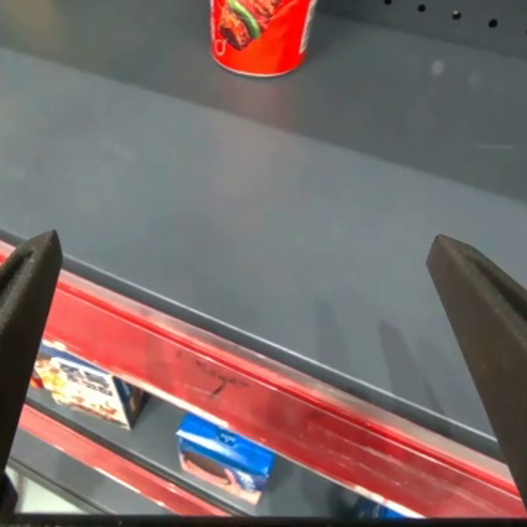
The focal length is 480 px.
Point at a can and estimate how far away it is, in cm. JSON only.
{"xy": [261, 28], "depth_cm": 27.0}
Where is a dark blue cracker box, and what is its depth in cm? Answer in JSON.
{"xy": [232, 461], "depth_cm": 40.9}
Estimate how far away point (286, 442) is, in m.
0.194
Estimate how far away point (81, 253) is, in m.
0.210
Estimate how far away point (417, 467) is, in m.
0.170
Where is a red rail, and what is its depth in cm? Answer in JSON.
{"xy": [325, 429], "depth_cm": 17.9}
